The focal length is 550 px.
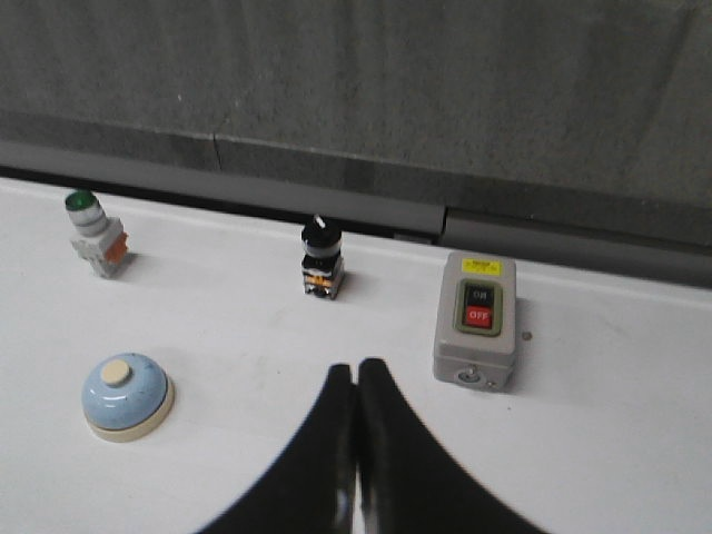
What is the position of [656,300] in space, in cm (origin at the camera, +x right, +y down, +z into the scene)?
(27.5, 4.2, 50.0)

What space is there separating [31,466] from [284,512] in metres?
0.40

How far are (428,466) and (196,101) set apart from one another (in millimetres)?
545

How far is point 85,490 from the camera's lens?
373 millimetres

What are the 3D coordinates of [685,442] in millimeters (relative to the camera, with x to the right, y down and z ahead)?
(242, 136, 400)

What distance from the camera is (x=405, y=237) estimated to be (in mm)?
562

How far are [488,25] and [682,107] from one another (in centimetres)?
25.7

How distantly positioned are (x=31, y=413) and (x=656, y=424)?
466 mm

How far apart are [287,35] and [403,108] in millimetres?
218

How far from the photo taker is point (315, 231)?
46.4 centimetres

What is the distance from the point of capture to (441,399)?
425 millimetres

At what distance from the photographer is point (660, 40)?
26.62 inches

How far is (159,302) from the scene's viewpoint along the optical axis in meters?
0.49

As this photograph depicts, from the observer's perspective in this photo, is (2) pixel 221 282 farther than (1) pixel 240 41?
No

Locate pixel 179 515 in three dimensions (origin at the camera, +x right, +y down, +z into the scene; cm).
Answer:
(-11.3, 17.2, 36.3)

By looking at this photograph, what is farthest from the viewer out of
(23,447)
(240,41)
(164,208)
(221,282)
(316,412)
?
(240,41)

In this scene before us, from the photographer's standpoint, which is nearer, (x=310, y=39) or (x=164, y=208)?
(x=164, y=208)

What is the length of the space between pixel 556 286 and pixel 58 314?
449mm

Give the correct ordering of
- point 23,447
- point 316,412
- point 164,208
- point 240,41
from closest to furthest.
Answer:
point 316,412 < point 23,447 < point 164,208 < point 240,41

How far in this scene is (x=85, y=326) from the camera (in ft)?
1.55

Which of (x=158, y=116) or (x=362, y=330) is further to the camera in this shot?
(x=158, y=116)

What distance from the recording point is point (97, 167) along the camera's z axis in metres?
0.59

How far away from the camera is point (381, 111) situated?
0.55m
